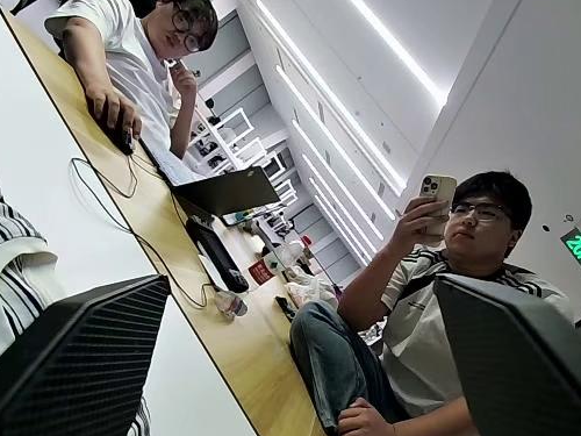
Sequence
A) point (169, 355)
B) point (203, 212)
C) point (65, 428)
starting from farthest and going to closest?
point (203, 212)
point (169, 355)
point (65, 428)

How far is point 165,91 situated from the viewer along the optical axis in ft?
4.25

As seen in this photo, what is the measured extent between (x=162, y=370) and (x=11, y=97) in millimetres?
405

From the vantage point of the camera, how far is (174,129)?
1406mm

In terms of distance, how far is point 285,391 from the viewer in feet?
2.17

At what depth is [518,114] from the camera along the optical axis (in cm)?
229.0

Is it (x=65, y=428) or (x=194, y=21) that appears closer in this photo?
(x=65, y=428)

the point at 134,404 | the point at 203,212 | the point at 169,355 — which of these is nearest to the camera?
the point at 134,404

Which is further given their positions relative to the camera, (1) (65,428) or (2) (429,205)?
(2) (429,205)

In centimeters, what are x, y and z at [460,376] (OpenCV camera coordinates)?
(4.3, 4.0, 8.4)

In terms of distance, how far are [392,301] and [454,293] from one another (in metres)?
0.95

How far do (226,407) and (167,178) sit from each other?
0.65 m

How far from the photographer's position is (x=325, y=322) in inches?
35.24

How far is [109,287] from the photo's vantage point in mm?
81

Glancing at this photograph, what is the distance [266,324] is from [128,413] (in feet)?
2.66

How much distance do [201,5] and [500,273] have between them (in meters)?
1.21

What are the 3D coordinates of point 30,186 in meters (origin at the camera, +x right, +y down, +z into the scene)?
(-0.274, -0.031, 0.394)

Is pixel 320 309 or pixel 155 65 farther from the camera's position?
pixel 155 65

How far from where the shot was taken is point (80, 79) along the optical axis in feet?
2.65

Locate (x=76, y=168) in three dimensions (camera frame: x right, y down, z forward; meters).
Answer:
(-0.289, -0.065, 0.505)

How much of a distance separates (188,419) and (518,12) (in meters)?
2.44

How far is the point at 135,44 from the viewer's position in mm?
1156

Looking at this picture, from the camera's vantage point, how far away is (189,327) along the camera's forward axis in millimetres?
481
